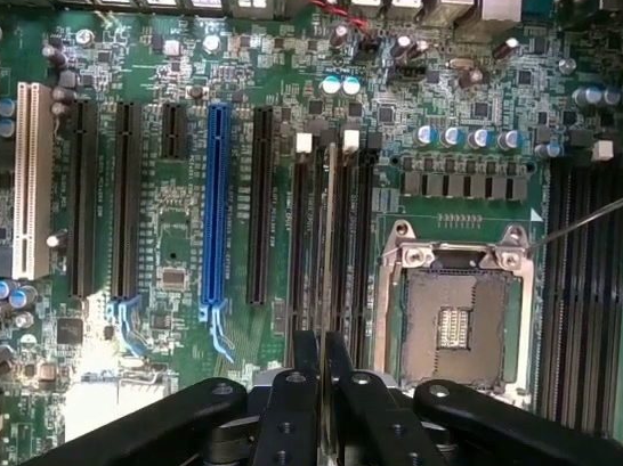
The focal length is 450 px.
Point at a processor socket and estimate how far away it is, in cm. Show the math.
Pixel: (451, 317)
Opposite edges: (374, 308), (530, 316)
Apparent span = √((530 - 374)² + (316 - 308)²) = 156 px
Actual span ≈ 7.7 cm
Distance from the camera = focal length · actual span / apparent span = 450 · 7.7 / 156 = 22.2 cm
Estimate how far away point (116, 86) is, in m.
0.207
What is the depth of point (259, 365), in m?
0.214
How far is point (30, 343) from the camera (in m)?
0.209
